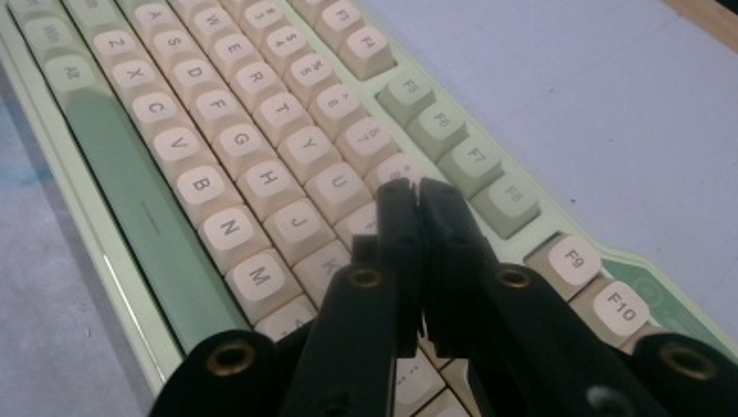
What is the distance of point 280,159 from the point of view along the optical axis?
0.15 meters

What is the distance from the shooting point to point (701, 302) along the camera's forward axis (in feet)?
0.56

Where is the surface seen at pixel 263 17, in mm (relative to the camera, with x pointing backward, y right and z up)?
(-171, -44, 80)

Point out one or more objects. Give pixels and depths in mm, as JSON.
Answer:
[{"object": "keyboard", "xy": [218, 153], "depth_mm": 146}]

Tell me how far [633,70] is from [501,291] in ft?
0.80

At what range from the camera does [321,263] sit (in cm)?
12.7

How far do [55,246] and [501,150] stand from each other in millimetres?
166

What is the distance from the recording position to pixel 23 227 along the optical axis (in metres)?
0.15

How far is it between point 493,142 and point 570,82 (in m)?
0.11

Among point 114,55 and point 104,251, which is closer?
point 104,251

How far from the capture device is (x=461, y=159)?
14.4 cm

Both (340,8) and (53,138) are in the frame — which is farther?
(340,8)

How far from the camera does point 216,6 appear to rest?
176mm

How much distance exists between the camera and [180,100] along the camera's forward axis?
0.16 m

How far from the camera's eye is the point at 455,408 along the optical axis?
11.1cm

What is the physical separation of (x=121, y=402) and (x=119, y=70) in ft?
0.38

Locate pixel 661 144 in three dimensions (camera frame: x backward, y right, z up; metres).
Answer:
(-0.216, 0.159, 0.035)

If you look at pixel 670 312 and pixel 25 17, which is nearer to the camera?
pixel 670 312
